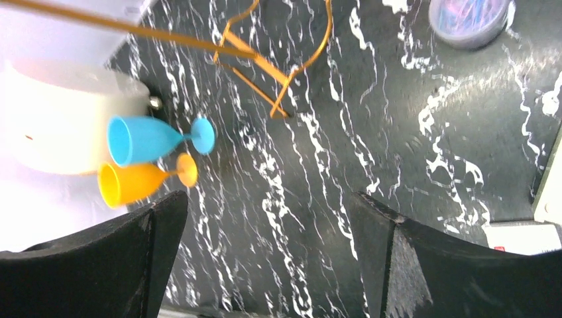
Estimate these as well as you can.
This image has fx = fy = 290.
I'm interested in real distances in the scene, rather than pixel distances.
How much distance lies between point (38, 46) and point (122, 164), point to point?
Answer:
502 millimetres or so.
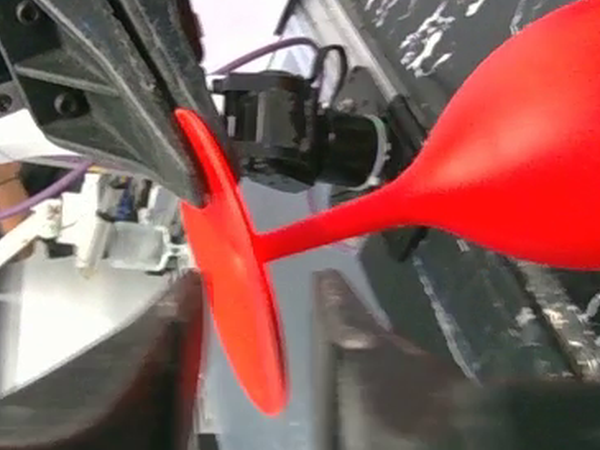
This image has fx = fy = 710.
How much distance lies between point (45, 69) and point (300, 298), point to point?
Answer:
538 millimetres or so.
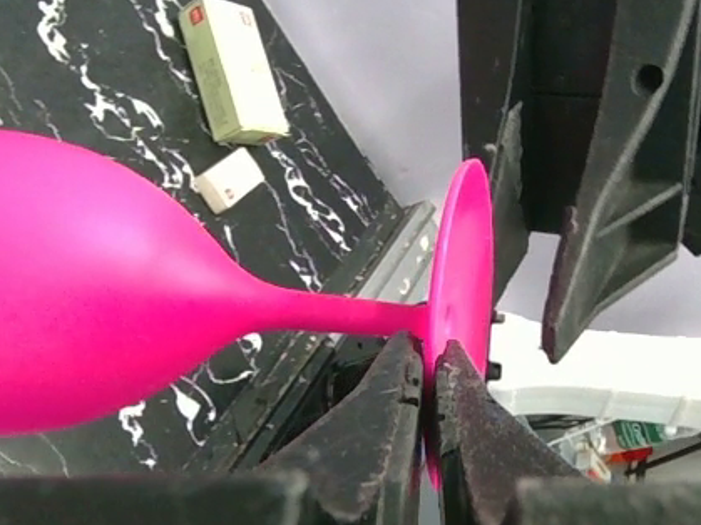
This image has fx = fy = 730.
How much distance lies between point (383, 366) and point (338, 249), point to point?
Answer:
545 millimetres or so.
